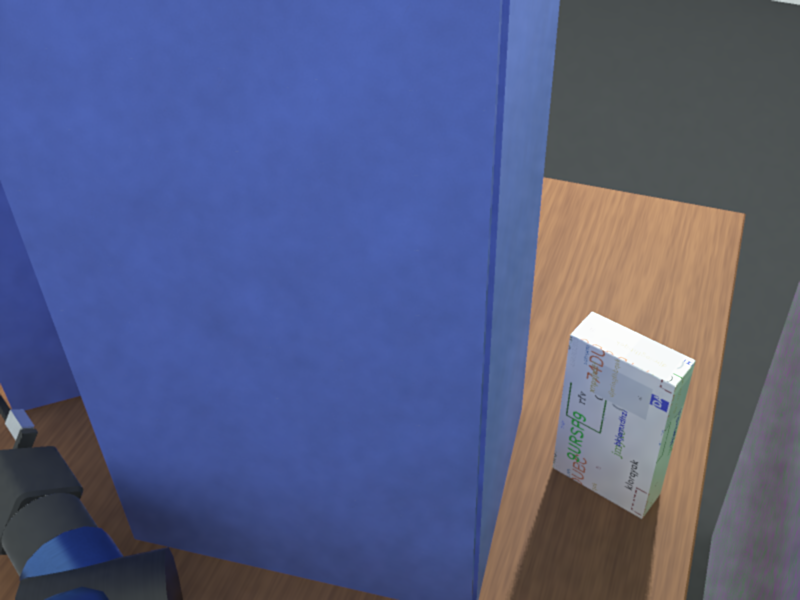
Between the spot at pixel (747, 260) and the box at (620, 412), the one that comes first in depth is the box at (620, 412).
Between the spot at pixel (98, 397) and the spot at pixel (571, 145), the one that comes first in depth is the spot at pixel (98, 397).
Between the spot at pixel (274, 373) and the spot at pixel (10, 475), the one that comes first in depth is the spot at pixel (274, 373).
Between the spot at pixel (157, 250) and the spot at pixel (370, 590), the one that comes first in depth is the spot at pixel (157, 250).
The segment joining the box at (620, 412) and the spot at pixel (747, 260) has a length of 150.2 cm.
